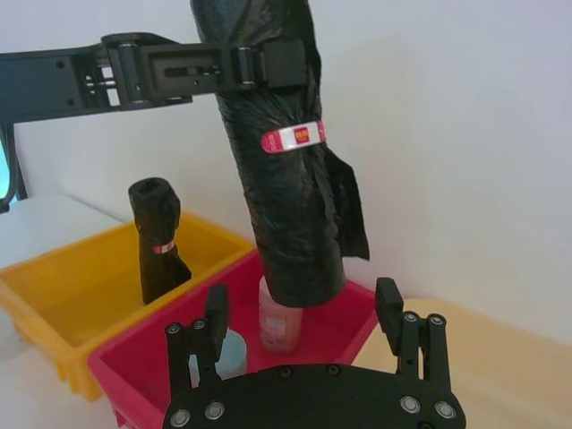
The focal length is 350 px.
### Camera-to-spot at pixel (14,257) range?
525 mm

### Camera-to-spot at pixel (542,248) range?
309 mm

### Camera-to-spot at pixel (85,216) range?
651 mm

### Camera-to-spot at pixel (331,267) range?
183 mm

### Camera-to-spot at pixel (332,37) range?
342 mm

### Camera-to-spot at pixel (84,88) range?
128 mm

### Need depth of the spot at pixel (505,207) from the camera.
313 mm

